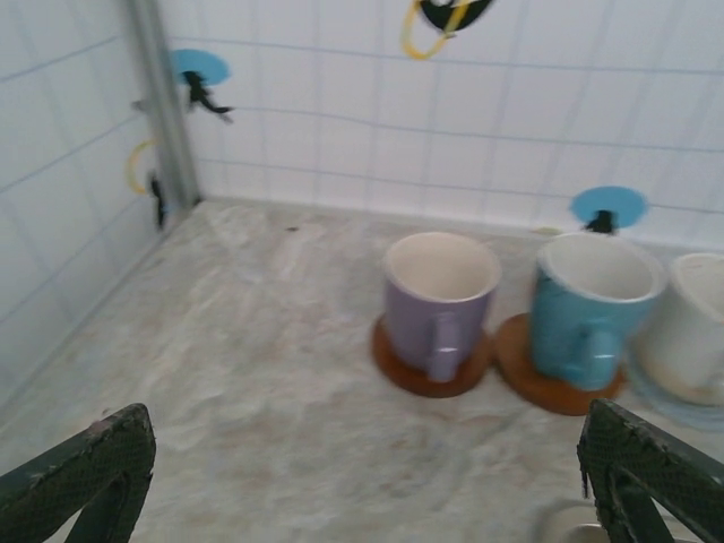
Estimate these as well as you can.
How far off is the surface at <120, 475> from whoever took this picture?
Approx. 8.3 cm.

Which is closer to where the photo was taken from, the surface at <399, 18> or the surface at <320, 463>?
The surface at <320, 463>.

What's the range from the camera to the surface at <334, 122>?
Approx. 55.5 cm.

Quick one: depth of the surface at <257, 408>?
Approx. 35.4 cm.

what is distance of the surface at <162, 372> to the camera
Approx. 38.1 cm.

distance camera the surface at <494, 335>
Approx. 40.4 cm.

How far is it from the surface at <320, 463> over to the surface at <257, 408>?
Approx. 7.0 cm.

